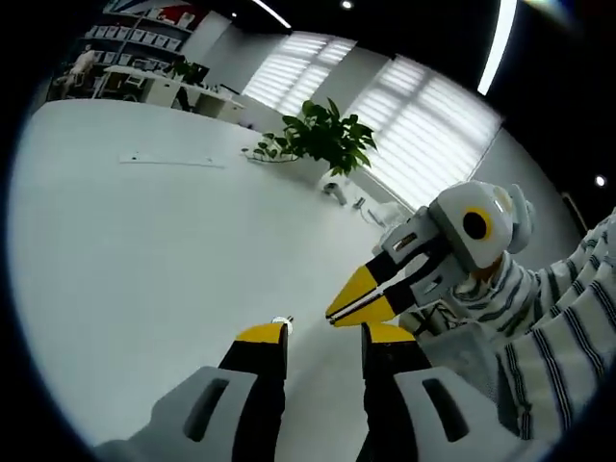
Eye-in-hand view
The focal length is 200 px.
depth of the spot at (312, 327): 10.0 inches
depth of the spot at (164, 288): 6.4 inches
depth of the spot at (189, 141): 18.1 inches
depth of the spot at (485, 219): 4.4 inches
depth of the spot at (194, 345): 5.6 inches
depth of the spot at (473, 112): 64.1 inches
